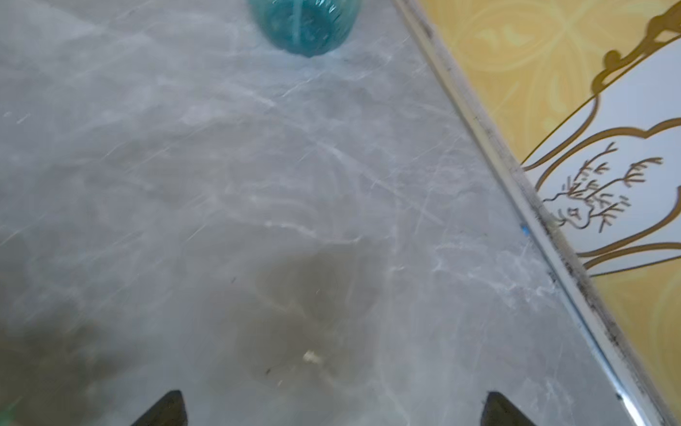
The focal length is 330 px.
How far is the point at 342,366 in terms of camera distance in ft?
0.637

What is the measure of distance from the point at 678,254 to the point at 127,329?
1.223 feet

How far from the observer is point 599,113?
27.9cm

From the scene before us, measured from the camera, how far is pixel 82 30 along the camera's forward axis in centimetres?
24.9

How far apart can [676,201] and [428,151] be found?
0.572 ft

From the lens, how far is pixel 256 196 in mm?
226

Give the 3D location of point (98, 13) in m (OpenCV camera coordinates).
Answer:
(-0.201, -0.153, 0.260)

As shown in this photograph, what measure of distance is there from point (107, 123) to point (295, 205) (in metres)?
0.144

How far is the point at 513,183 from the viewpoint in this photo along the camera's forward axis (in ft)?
1.007

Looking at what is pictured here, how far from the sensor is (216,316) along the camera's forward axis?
0.613 ft

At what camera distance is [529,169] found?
1.095 feet

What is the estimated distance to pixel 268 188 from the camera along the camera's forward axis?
231 mm

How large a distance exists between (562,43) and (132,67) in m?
0.353

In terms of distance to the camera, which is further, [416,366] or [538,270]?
[538,270]

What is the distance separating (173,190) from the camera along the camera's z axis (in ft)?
0.698

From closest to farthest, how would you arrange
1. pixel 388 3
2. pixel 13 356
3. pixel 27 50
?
pixel 13 356 → pixel 27 50 → pixel 388 3

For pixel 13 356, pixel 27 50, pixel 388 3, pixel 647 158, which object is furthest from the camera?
pixel 388 3

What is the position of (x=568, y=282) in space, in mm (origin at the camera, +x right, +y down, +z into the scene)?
(183, 53, 274)

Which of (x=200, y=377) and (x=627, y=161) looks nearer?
(x=200, y=377)

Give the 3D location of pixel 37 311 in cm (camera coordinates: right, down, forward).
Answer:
(-16.4, 5.0, 16.4)

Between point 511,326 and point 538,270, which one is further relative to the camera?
point 538,270

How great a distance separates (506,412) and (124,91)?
28.6 centimetres

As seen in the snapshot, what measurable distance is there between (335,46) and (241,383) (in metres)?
0.254
